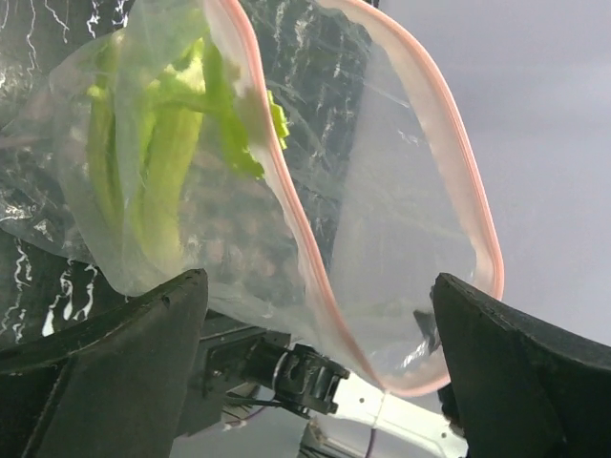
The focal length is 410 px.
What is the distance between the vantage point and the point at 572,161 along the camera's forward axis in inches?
25.76

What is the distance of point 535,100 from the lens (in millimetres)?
688

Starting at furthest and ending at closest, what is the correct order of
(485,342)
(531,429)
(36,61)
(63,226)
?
(63,226) > (36,61) > (485,342) > (531,429)

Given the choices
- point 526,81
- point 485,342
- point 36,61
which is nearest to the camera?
point 485,342

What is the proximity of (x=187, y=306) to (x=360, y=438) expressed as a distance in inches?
30.82

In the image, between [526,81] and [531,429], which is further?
[526,81]

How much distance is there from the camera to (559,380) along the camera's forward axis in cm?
6.8

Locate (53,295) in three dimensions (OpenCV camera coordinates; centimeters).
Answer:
(-21.4, 5.7, 35.9)

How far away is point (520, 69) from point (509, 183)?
0.666 ft

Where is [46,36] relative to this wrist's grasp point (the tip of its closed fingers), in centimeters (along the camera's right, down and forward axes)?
(-20.0, -16.4, 17.0)

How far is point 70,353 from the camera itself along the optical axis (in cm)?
7.7

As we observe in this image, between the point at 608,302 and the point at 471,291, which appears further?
the point at 608,302

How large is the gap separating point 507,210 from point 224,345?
0.517 metres

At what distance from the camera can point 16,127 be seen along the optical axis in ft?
1.019

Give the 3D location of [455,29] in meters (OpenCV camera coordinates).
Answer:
(0.286, -0.380, 0.769)

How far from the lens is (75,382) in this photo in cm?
7.3

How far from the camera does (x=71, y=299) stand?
373 millimetres

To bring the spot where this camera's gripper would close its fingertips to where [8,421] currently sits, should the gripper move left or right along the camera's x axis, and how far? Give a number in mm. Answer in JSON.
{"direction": "left", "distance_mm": 46}

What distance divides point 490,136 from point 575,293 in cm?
30.0

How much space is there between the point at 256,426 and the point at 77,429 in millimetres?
670

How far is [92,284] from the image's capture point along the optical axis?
387 millimetres

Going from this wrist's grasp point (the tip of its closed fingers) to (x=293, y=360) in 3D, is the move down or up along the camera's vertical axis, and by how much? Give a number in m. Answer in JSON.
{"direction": "down", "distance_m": 0.159}

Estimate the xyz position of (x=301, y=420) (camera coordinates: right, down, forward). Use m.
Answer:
(-0.008, 0.389, 0.834)

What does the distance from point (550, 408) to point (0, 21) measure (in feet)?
1.250

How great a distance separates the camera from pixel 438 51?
2.568 feet

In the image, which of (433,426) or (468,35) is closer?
(433,426)

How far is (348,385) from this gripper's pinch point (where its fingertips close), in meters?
0.435
